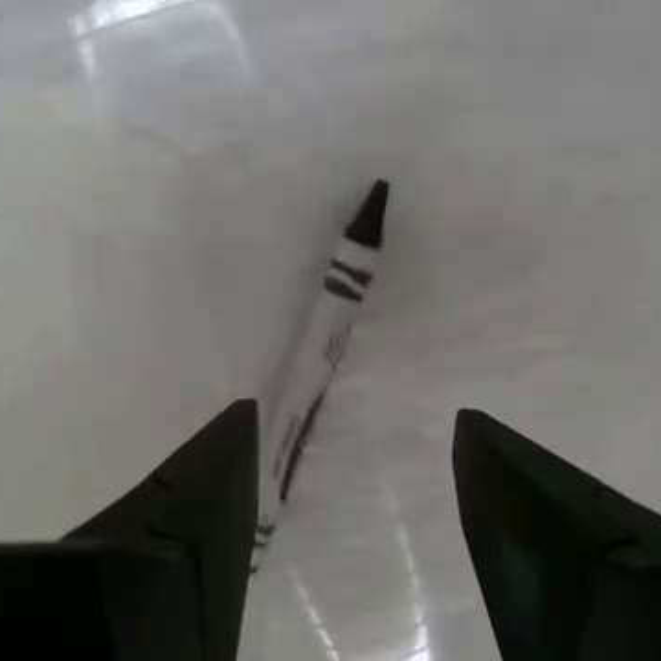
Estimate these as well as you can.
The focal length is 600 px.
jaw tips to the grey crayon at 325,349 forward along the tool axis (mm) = 21
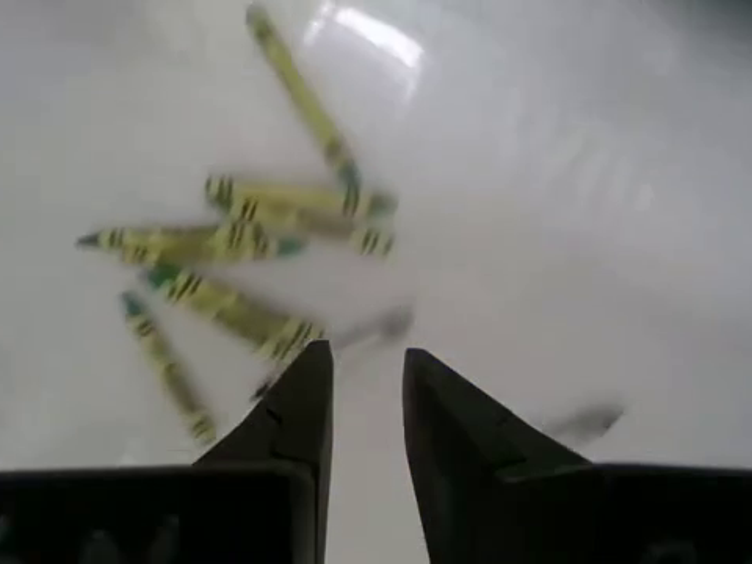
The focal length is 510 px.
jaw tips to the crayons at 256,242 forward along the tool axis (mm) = 148
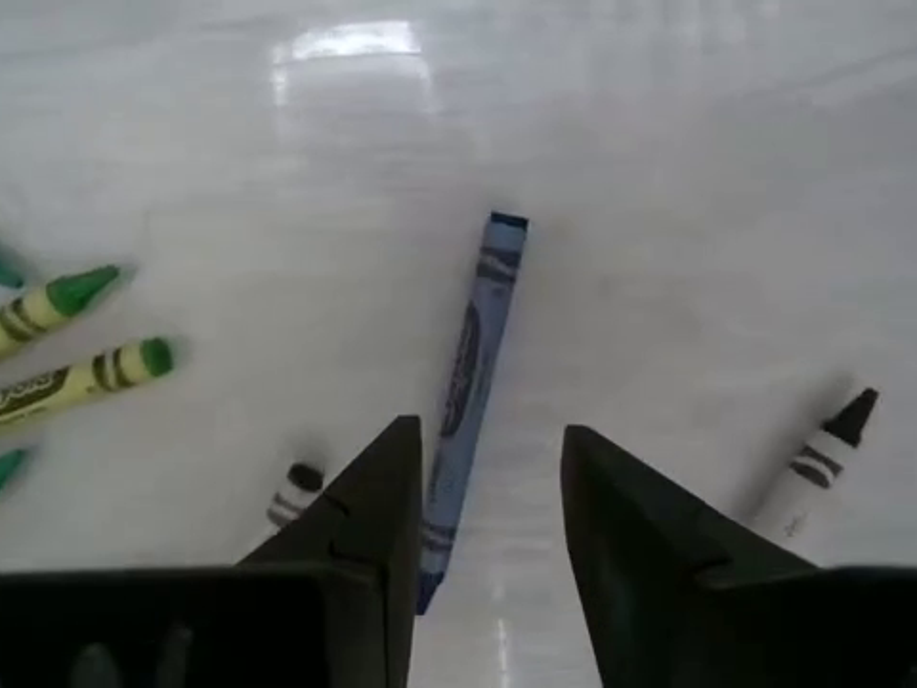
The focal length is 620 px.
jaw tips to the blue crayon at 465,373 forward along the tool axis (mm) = 20
